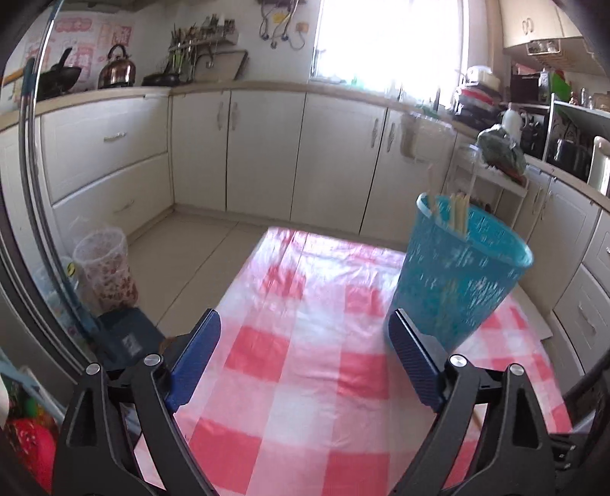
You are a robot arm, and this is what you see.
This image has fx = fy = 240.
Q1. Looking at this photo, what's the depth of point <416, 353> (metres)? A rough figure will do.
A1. The depth is 0.08 metres.

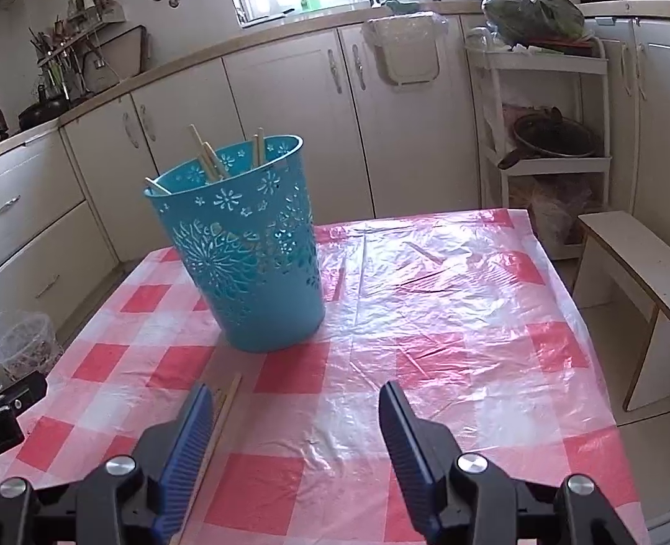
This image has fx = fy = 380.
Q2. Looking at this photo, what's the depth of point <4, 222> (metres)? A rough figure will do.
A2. The depth is 0.90 metres.

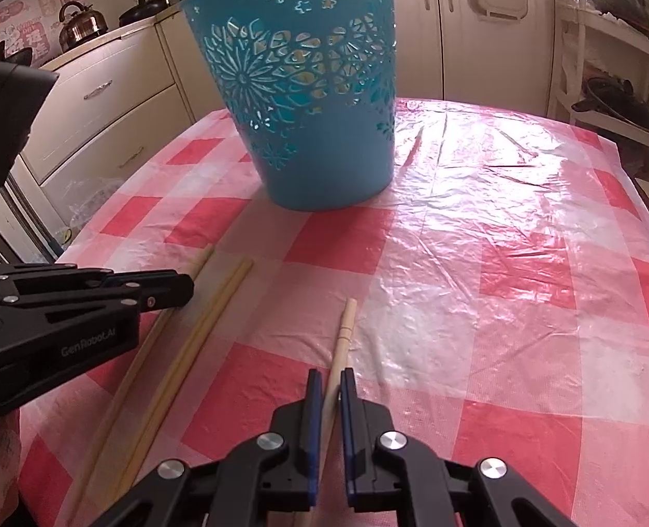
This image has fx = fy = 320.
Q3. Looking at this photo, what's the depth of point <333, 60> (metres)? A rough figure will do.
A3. The depth is 0.13 metres.

